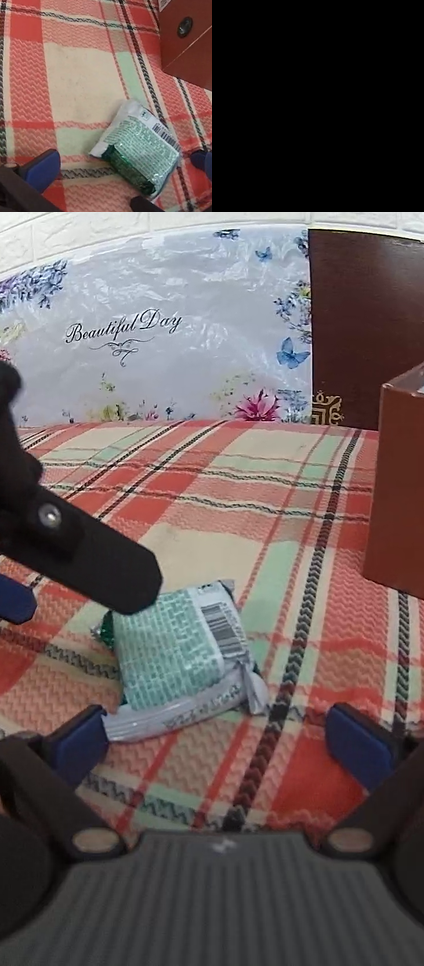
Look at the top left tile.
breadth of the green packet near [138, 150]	6.1 cm
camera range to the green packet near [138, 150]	17.3 cm
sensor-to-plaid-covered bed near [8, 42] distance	18.9 cm
